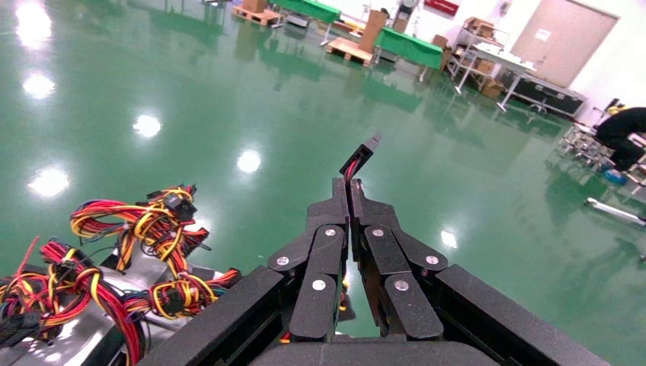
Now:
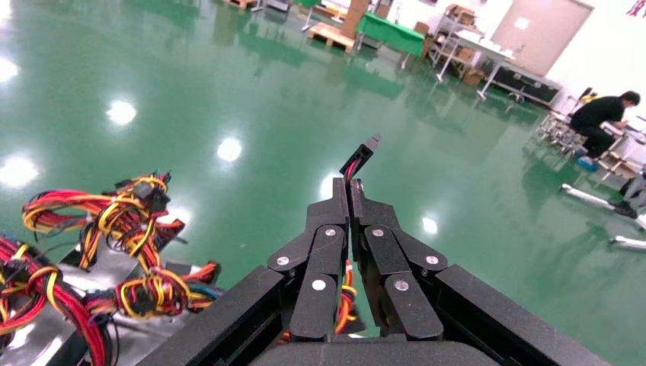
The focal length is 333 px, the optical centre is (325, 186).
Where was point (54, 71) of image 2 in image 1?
[88, 88]
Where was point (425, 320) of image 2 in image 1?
on the gripper
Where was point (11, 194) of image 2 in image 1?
[46, 203]
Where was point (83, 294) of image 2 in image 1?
[121, 294]
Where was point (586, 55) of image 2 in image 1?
[611, 65]
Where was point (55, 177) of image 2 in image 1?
[90, 188]
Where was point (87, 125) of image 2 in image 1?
[117, 138]
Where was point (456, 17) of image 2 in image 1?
[475, 30]
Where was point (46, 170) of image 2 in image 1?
[81, 181]
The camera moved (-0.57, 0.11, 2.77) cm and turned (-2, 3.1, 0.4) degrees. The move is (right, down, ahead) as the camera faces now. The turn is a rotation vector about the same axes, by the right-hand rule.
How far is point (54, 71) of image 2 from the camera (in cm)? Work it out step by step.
In image 1: (88, 88)
Lens distortion: small
Without the rotation = (88, 88) rotated by (2, -3.1, -0.4) degrees = (56, 73)
Parallax in x = 56 - 54 = 2 px, too small to triangulate
Depth ≈ 198.9 cm
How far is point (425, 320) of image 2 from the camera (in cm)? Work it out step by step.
In image 1: it moves with the camera, so can't triangulate
Depth ≈ 7.9 cm
